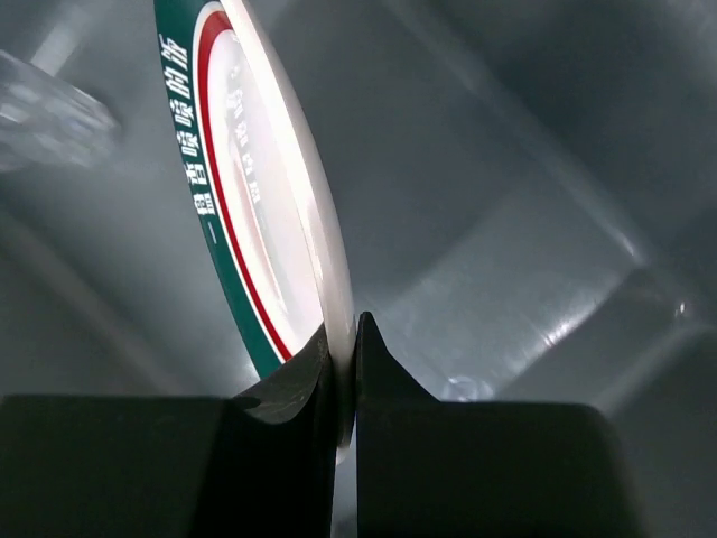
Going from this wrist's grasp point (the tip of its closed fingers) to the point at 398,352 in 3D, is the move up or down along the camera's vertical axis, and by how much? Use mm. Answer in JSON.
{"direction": "down", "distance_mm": 42}

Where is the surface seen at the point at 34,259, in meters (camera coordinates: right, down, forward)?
(-0.243, -0.005, 0.315)

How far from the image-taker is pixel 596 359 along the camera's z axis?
29.8 centimetres

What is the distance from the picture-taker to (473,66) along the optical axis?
0.911ft

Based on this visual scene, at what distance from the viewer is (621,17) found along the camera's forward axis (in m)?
0.259

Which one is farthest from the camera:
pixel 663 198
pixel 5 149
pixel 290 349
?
pixel 5 149

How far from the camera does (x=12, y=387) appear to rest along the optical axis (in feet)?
0.805

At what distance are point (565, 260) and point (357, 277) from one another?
13.9 centimetres

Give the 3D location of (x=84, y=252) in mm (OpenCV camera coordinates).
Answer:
(-206, -9, 316)

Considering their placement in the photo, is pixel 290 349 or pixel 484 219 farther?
pixel 484 219

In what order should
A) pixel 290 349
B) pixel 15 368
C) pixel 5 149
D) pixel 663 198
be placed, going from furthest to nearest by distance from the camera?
pixel 5 149
pixel 663 198
pixel 15 368
pixel 290 349

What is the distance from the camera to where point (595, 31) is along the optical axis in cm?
26.4

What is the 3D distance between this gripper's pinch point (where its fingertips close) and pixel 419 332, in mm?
164

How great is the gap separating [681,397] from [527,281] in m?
0.119

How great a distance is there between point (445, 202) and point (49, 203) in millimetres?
281

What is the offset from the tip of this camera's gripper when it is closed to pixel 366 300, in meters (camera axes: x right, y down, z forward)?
(0.005, 0.005, 0.156)

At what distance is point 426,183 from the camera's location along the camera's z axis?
291 millimetres

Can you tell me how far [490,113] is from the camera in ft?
0.923

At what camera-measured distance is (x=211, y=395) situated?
32.4 cm

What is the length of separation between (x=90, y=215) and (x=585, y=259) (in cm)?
34.5

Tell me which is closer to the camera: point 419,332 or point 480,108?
point 480,108

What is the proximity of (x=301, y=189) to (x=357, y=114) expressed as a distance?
20.9 cm

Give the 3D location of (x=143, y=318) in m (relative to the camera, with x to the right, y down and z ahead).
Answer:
(-0.164, 0.039, 0.320)

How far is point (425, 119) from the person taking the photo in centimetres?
28.5

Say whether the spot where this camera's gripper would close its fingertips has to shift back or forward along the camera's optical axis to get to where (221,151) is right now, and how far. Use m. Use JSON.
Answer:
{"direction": "forward", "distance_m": 0.042}

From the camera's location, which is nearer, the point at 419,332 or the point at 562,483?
the point at 562,483

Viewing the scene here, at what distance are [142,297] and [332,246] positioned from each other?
0.883ft
